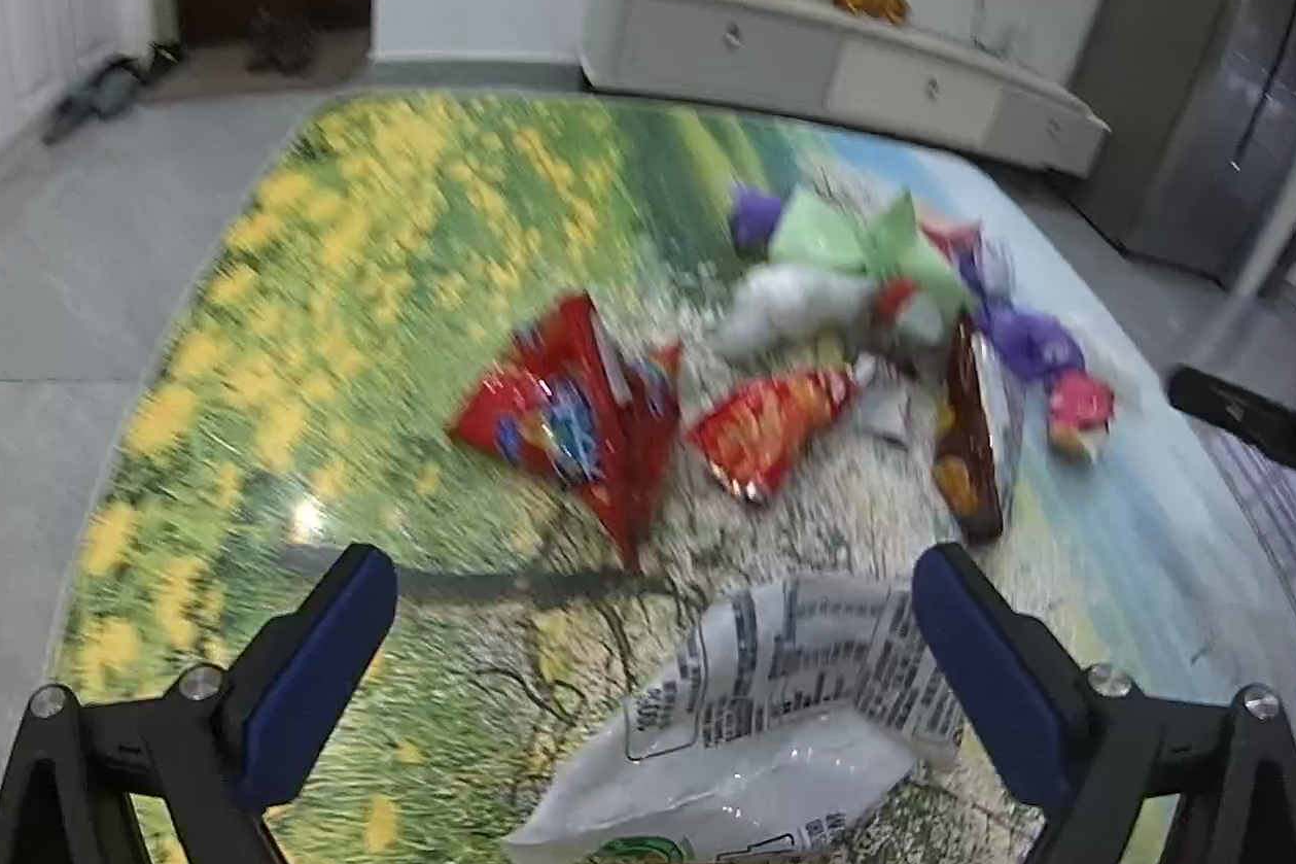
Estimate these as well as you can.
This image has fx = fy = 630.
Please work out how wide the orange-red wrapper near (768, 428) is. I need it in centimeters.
3.5 cm
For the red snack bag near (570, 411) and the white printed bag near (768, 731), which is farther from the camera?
the red snack bag
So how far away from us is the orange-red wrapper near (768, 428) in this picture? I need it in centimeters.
22.5 cm
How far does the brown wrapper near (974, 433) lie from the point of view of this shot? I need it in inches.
9.0 in
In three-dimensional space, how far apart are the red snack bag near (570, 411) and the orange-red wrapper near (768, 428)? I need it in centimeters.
7.3 cm
